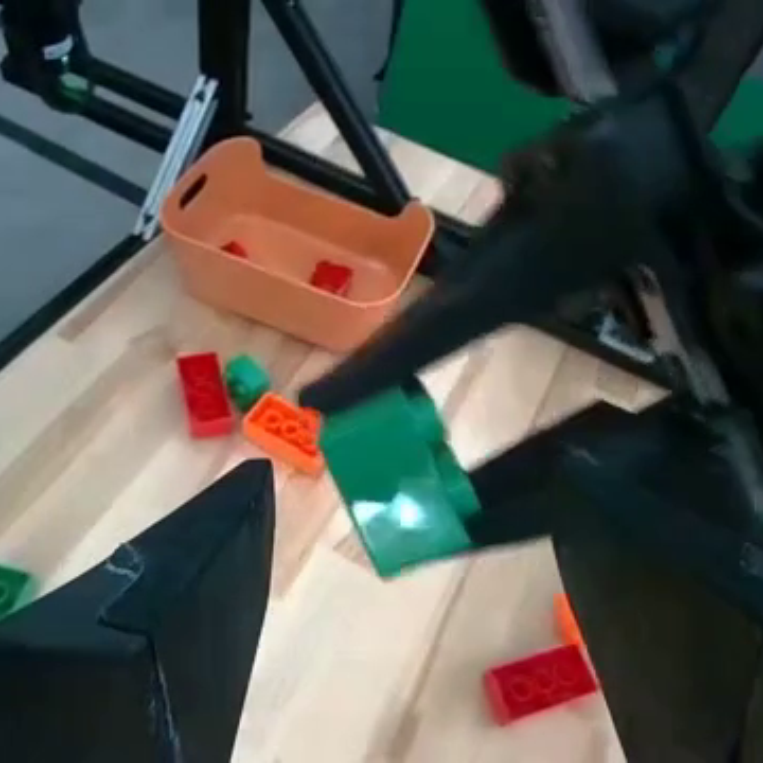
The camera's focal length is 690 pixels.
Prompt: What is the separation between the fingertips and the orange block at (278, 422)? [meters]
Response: 0.401 m from the fingertips.

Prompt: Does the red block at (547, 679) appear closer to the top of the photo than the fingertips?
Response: No.

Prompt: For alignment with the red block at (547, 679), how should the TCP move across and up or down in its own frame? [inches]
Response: It's 4.0 in to the right and 10.5 in down in the gripper's frame.

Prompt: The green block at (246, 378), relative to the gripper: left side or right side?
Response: Should be left.

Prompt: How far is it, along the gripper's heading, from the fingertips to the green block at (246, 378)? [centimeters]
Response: Approx. 38.6 cm.

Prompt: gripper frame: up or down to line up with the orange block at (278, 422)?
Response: Move down.

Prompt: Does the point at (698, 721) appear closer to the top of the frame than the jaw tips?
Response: No.

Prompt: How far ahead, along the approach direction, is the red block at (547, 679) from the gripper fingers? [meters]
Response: 0.233 m along the approach axis.

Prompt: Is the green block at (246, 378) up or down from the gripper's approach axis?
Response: It's down in the gripper's frame.

